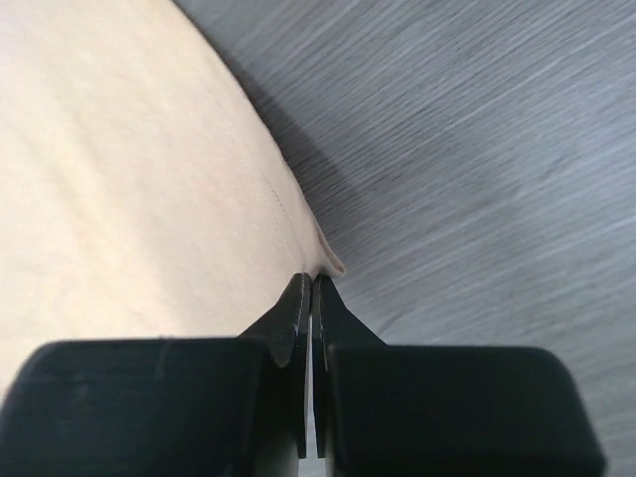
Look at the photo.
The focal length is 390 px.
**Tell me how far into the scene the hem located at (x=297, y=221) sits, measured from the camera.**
192 mm

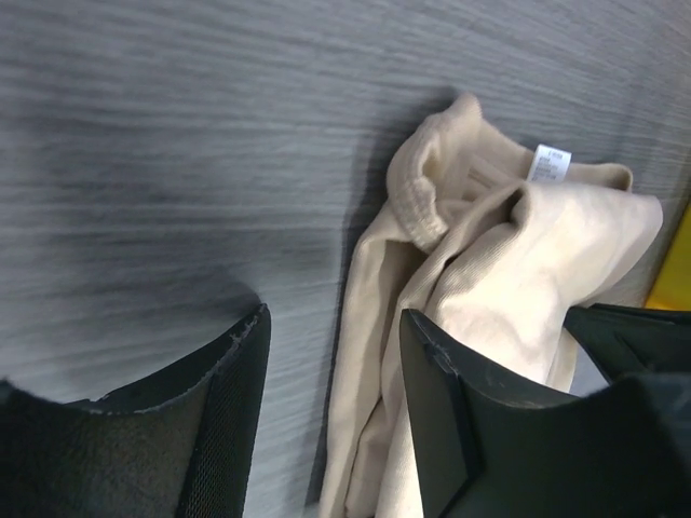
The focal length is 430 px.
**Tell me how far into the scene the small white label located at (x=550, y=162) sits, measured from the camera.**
199 mm

